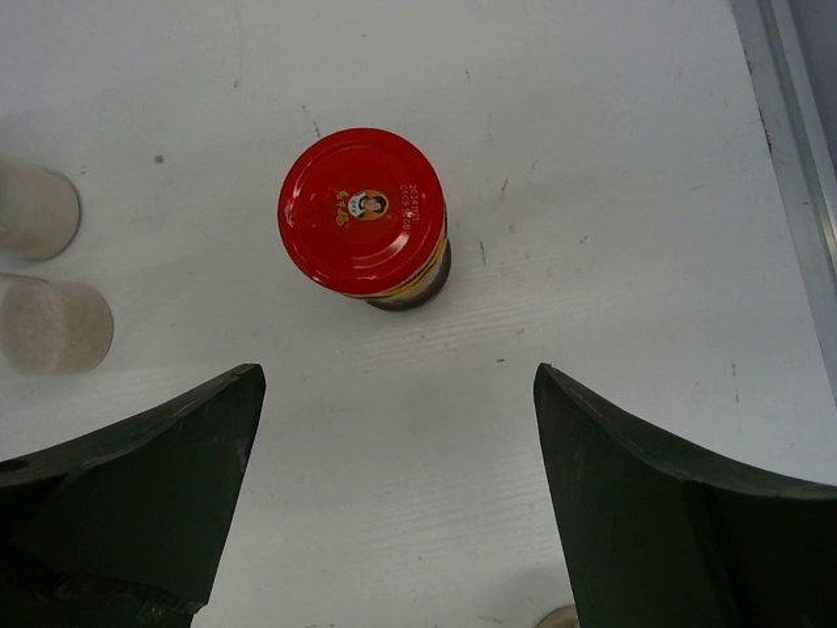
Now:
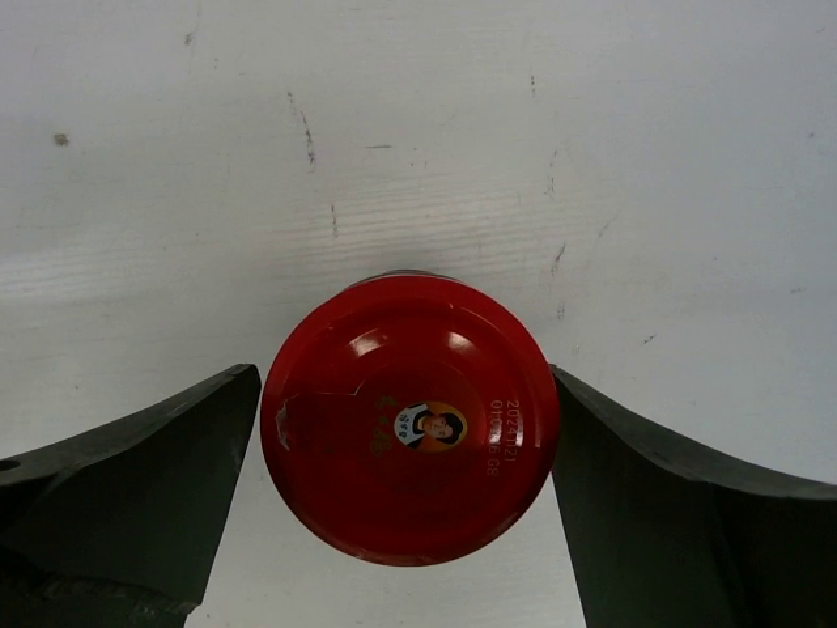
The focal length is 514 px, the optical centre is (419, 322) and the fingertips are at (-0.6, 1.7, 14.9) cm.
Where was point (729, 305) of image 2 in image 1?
[642, 205]
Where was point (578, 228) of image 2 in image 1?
[515, 166]
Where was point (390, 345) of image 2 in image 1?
[340, 162]
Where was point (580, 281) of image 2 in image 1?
[522, 203]
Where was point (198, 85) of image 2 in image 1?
[243, 111]
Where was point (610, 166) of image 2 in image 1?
[531, 120]
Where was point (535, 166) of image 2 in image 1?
[477, 128]
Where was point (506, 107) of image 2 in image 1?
[451, 92]
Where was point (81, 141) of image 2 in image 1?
[171, 159]
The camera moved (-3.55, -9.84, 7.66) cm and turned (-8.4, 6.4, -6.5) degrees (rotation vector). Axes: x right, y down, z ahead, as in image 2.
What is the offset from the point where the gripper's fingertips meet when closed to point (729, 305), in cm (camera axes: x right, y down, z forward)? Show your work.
In image 1: (642, 205)
Lens distortion: small
Without the rotation = (642, 205) rotated by (8.4, -6.4, 6.5) degrees = (600, 153)
Disparity in y = 153 - 305 = -152 px
Pixels from centre = 153 - 322 = -169 px
Depth = (focal length × move down - pixels from centre × move ahead) / disparity = (514 × (-9.84) - (-169) × 7.66) / (-152) = (-5057.76 - (-1294.54)) / (-152) = -3763.22 / (-152) = 24.8 cm
Right of the camera = (x - centre x) × depth / focal length = (729 - 419) × 24.8 / 514 = 15.0 cm
Down from the camera = (y - centre y) × depth / focal length = (305 - 322) × 24.8 / 514 = -0.8 cm
Offset = (right, down, depth) - fingertips = (15.0, -0.8, 24.8) - (-0.6, 1.7, 14.9) = (15.6, -2.5, 9.9) cm
Between the fingers? no
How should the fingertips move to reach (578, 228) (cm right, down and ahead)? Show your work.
In image 1: (515, 166)
Lens distortion: small
Without the rotation = (515, 166) rotated by (8.4, -6.4, 6.5) degrees = (482, 92)
Disparity in y = 92 - 228 = -136 px
Pixels from centre = 92 - 322 = -230 px
Depth = (focal length × move down - pixels from centre × move ahead) / disparity = (514 × (-9.84) - (-230) × 7.66) / (-136) = (-5057.76 - (-1761.8)) / (-136) = -3295.96 / (-136) = 24.2 cm
Right of the camera = (x - centre x) × depth / focal length = (578 - 419) × 24.2 / 514 = 7.5 cm
Down from the camera = (y - centre y) × depth / focal length = (228 - 322) × 24.2 / 514 = -4.4 cm
Offset = (right, down, depth) - fingertips = (7.5, -4.4, 24.2) - (-0.6, 1.7, 14.9) = (8.1, -6.1, 9.3) cm
Between the fingers? no
